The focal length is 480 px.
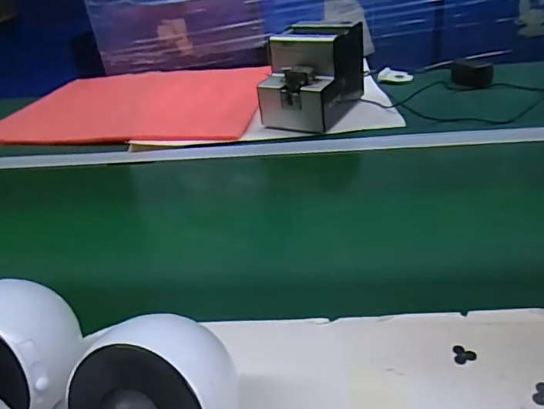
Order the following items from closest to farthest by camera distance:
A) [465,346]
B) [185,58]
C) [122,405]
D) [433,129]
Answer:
[122,405] < [465,346] < [433,129] < [185,58]

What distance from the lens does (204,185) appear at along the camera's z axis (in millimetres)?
1321

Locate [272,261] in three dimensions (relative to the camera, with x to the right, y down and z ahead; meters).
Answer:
(0.001, 0.157, 1.323)

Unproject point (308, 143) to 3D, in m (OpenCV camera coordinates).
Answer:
(0.063, -0.105, 0.832)

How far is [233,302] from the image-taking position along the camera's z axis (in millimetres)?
1355

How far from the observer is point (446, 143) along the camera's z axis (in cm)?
78.5

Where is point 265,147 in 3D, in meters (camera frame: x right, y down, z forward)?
(-0.011, -0.100, 0.848)

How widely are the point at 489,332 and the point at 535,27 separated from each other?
95.9 cm

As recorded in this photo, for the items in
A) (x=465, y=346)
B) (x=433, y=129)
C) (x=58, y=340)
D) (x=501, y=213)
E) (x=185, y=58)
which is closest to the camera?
(x=58, y=340)

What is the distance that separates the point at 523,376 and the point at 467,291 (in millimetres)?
795

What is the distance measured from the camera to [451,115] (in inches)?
33.18

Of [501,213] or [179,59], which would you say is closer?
[501,213]

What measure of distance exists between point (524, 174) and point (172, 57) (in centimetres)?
85.4

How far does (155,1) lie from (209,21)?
0.133 meters

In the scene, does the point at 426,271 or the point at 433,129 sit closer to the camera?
the point at 433,129

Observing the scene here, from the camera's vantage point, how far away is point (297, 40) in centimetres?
81.5

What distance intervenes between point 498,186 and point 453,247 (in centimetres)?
17.8

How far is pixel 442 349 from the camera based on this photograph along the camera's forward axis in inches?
16.33

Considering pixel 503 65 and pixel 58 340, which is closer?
pixel 58 340

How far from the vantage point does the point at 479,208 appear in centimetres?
111.7

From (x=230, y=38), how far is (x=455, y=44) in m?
0.537

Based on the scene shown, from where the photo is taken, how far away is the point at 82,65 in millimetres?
2077

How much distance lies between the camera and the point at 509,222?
1071mm
